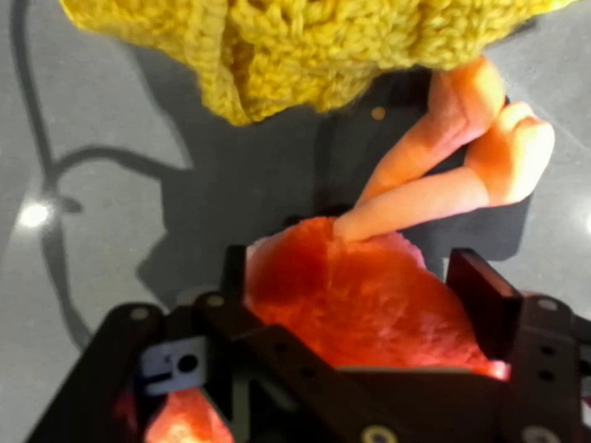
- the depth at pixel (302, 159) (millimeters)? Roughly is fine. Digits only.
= 196
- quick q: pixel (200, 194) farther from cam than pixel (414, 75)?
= Yes
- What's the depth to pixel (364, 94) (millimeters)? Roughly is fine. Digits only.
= 183
